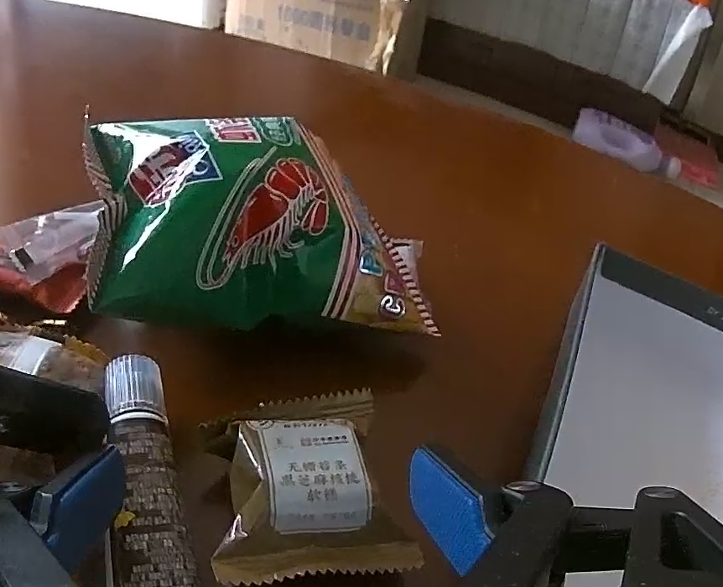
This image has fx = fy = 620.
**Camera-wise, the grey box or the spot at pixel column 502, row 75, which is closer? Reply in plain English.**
The grey box is nearer.

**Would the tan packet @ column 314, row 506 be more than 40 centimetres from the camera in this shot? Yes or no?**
no

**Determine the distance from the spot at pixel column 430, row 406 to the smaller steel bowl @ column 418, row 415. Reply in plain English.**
I can't see the smaller steel bowl here.

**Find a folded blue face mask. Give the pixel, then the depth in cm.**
This image doesn't seem to have a folded blue face mask in it.

